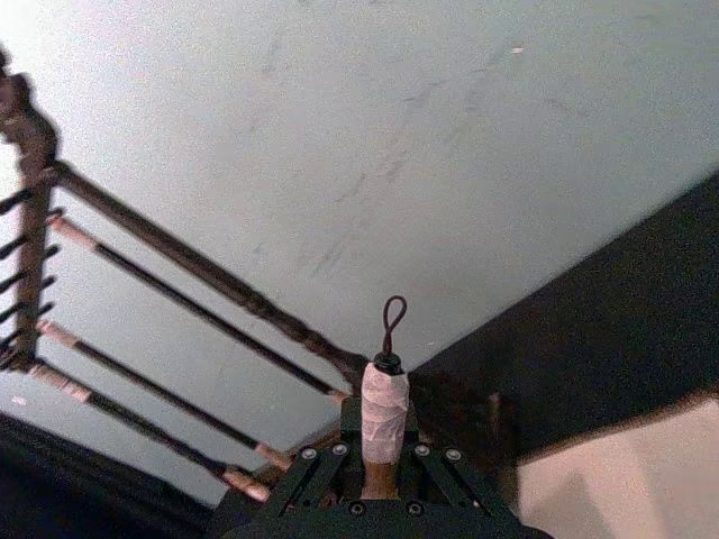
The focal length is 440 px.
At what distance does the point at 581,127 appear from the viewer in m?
0.299

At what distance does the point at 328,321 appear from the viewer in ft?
1.620

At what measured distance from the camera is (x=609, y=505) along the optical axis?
0.735 feet

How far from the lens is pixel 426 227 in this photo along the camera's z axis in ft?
1.253

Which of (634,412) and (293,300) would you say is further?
(293,300)

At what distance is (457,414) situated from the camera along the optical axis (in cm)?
28.7

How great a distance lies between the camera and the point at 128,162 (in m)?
0.412

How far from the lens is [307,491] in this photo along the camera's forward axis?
0.421ft

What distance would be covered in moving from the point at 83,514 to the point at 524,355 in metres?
0.999

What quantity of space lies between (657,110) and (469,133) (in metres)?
0.118

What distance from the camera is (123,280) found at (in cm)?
53.7

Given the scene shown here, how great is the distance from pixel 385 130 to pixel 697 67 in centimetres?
19.5

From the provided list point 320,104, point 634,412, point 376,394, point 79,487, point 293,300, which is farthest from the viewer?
point 79,487

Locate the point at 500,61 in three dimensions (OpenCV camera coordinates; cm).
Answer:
(9.3, -13.5, 28.5)

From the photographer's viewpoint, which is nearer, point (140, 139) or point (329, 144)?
point (329, 144)

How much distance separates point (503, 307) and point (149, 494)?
3.029 ft

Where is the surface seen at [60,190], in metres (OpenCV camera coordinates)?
(-0.311, -0.084, 0.459)

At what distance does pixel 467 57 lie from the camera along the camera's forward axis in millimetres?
288

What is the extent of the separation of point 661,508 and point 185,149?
40.8cm

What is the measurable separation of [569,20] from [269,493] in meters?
0.435

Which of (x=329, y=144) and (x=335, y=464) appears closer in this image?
(x=335, y=464)

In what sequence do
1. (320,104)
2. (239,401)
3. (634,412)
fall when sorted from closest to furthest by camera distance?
(634,412), (320,104), (239,401)

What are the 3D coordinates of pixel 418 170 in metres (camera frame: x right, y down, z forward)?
(0.048, -0.079, 0.349)
